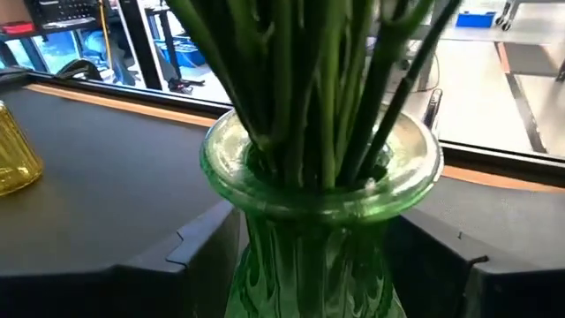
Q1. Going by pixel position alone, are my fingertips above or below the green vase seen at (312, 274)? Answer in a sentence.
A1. In the photo, the fingertips are above the green vase seen at (312, 274).

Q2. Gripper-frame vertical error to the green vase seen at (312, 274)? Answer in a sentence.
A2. Move 3 mm down.

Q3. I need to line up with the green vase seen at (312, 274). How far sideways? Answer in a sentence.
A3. I'd say 4 mm left.

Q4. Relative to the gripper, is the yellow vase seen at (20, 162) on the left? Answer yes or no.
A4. yes

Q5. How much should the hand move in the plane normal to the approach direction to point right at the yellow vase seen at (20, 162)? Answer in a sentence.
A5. Move 251 mm left and 37 mm down.

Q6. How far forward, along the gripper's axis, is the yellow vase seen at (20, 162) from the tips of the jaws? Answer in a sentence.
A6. It's 142 mm.

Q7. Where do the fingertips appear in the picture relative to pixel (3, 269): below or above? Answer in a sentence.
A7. In the picture, the fingertips are above pixel (3, 269).

